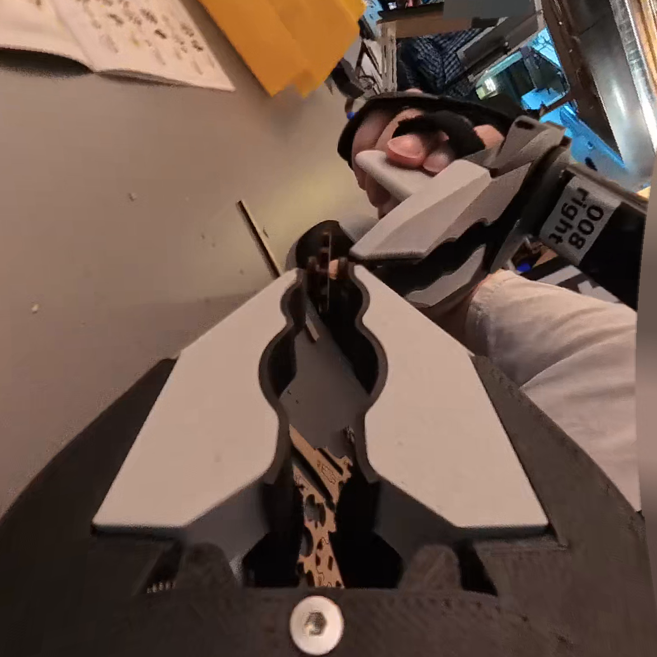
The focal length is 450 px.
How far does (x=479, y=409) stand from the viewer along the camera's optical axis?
3.28 inches

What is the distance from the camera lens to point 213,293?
23.4 cm

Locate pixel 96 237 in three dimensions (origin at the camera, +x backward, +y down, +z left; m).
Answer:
(-0.185, -0.039, 0.095)

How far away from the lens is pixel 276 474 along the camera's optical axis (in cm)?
7.3

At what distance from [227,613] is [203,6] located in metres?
0.464

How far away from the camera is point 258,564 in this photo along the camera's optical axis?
0.607 feet

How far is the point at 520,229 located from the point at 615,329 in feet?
0.680

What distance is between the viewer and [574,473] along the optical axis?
72mm

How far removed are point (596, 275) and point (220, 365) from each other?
0.220 metres

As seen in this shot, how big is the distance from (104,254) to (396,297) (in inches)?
5.17

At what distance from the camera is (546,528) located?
0.065 metres

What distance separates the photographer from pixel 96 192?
0.195 metres

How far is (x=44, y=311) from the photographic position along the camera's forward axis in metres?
0.154

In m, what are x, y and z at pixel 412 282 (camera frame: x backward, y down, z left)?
(-0.172, -0.018, -0.033)

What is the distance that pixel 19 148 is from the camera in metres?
0.172

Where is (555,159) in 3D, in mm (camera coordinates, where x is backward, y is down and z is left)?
(-204, -79, -105)
